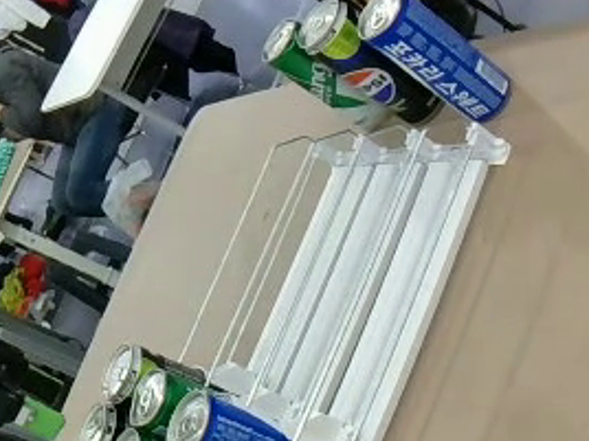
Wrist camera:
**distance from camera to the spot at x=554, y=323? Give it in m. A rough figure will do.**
0.51m.

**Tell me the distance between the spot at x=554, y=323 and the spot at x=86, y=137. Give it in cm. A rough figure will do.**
285cm.

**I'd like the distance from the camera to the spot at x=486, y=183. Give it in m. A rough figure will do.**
0.63m.

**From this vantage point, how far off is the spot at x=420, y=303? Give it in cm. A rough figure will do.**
62cm.

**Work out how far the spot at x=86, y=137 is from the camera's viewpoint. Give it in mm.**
3151mm.

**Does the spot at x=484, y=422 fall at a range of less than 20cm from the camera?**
No.

